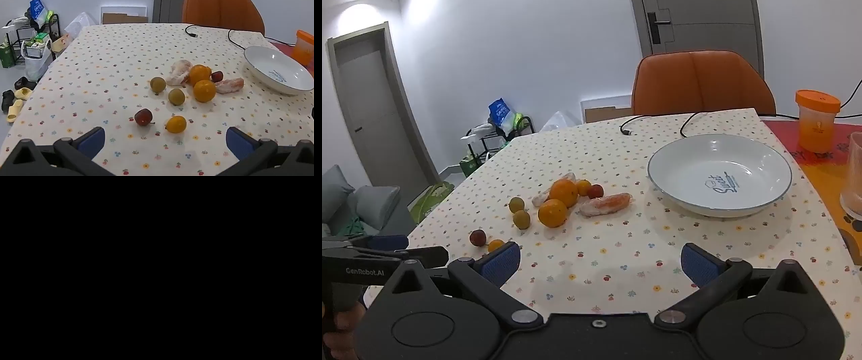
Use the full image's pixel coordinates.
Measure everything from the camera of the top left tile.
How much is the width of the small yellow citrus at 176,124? approx. 2.9 cm
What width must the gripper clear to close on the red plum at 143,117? approx. 2.5 cm
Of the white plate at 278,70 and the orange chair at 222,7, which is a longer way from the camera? the orange chair
